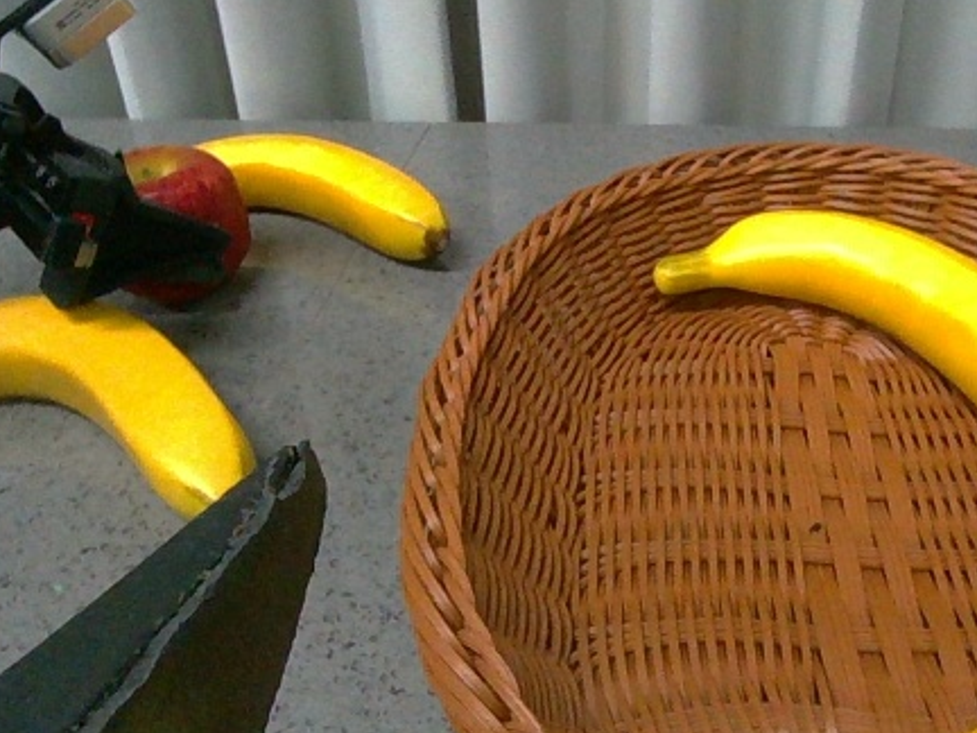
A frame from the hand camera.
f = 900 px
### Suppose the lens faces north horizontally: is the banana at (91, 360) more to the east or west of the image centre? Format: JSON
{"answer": "west"}

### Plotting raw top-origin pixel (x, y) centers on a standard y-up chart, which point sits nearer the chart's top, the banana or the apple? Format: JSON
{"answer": "the banana"}

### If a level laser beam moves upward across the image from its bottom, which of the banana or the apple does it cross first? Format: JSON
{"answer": "the banana"}

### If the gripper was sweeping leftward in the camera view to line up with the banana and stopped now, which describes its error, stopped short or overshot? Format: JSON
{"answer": "stopped short"}

